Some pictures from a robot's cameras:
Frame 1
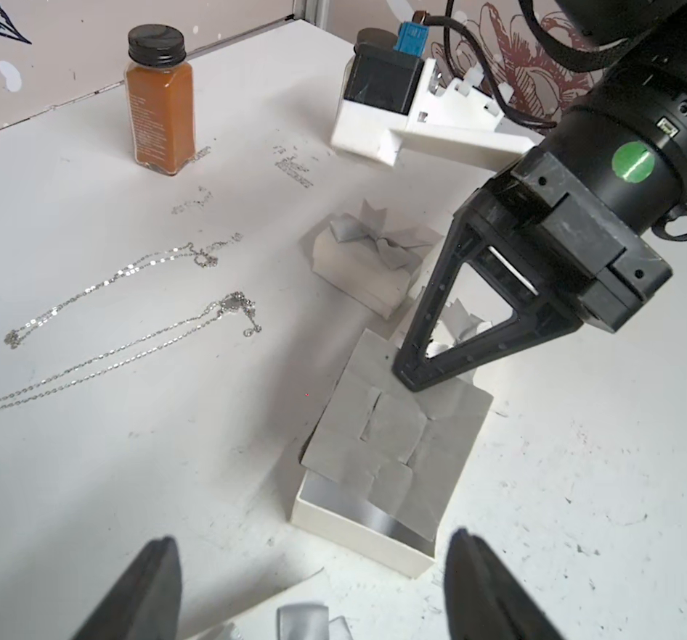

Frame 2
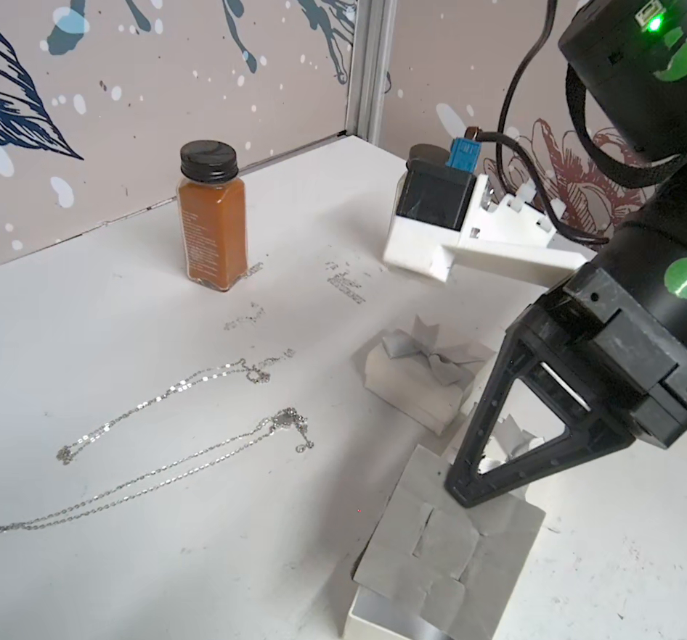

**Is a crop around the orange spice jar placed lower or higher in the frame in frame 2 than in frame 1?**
lower

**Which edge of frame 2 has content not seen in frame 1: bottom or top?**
top

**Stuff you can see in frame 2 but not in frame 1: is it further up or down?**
up

